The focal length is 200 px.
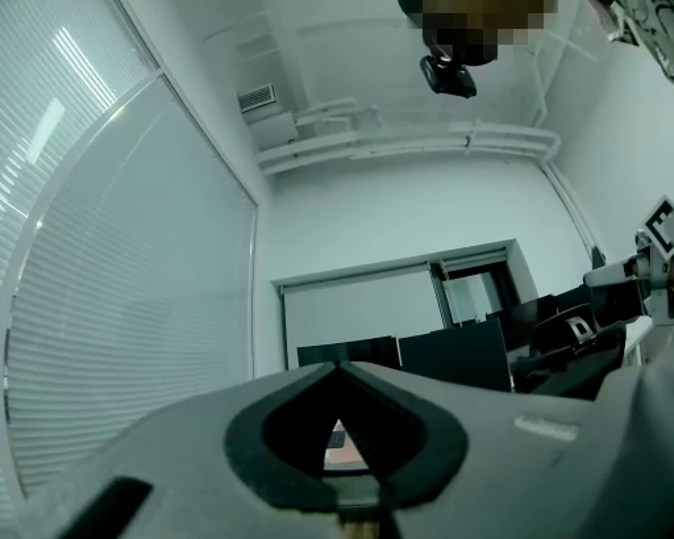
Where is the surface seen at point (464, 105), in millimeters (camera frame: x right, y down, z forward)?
(1437, -1832, 1628)

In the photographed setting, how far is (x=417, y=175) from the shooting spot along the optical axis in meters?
1.771

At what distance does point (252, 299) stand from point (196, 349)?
0.549m

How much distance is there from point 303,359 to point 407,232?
4.032 ft

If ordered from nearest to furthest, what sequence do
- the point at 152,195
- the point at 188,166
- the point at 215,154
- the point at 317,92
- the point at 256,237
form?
the point at 152,195 → the point at 188,166 → the point at 215,154 → the point at 256,237 → the point at 317,92

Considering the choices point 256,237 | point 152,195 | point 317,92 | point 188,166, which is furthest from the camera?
point 317,92

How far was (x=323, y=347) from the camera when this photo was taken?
3.785 feet

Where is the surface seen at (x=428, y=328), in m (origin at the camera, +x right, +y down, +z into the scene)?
(0.695, 0.445, 1.408)

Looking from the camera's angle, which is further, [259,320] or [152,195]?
[259,320]

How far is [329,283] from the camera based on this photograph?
1.641 metres

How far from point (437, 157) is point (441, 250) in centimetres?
115.7

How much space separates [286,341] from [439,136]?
236.2 cm

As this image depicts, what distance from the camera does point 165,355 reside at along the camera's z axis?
0.569 metres

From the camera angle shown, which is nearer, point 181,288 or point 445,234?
point 181,288

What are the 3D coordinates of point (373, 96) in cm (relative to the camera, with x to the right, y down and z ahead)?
(38.9, -180.3, 166.5)

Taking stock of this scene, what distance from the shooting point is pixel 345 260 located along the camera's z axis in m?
1.531

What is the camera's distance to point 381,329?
1.456 meters

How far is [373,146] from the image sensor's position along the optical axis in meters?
1.594

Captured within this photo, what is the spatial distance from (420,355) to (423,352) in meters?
0.021

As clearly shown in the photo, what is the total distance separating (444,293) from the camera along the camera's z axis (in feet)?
5.149

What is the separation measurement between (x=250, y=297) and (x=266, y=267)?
1.114ft

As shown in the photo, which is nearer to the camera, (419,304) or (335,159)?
(419,304)

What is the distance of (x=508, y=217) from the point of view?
147.5 cm
